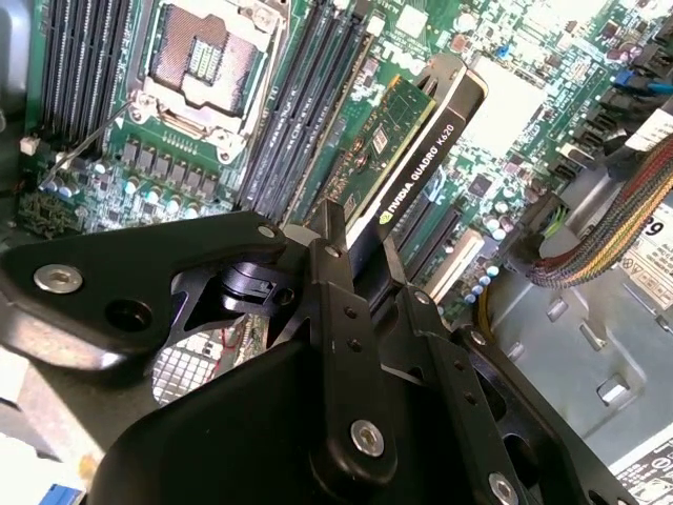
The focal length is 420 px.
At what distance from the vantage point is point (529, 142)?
251mm

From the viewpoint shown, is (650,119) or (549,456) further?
(650,119)

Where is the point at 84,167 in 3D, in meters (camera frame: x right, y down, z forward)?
(-0.161, -0.054, 0.265)

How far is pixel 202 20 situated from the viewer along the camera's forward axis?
220 millimetres

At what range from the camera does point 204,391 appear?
66 millimetres

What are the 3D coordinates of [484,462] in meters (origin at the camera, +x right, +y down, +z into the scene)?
(0.024, 0.035, 0.068)

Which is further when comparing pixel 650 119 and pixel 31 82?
pixel 31 82

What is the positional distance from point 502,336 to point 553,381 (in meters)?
0.05

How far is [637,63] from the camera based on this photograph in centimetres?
22.6

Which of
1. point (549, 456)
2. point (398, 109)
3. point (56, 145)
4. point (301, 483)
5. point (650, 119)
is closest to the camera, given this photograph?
point (301, 483)

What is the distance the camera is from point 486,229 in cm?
27.8

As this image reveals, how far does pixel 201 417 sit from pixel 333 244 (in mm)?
69

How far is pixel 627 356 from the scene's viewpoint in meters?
0.19

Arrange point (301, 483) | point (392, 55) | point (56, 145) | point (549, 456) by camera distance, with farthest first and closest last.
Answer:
point (56, 145)
point (392, 55)
point (549, 456)
point (301, 483)

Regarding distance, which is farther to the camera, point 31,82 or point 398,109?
point 31,82

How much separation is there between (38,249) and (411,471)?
0.07m

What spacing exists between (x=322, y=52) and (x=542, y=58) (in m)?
0.12

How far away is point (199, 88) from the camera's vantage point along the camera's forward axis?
237 mm

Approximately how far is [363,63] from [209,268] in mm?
180

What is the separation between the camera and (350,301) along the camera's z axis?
0.314 feet

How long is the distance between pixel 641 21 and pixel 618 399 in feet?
0.64

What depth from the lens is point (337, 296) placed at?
0.10 metres

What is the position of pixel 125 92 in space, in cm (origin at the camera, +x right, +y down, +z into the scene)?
(-12.2, -9.3, 24.1)
